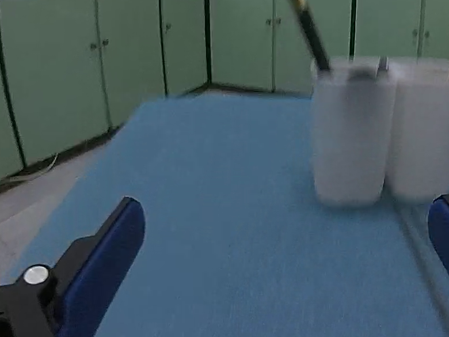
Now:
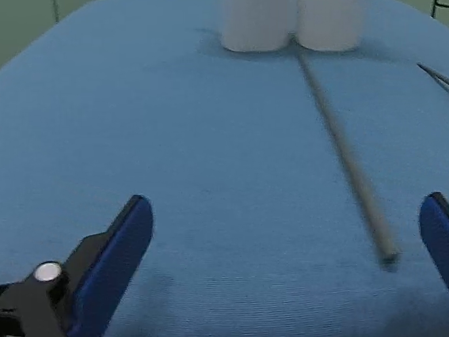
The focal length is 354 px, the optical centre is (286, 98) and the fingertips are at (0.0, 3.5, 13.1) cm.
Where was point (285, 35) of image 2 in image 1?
[381, 186]
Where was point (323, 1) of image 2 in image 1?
[422, 154]
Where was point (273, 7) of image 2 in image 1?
[372, 162]
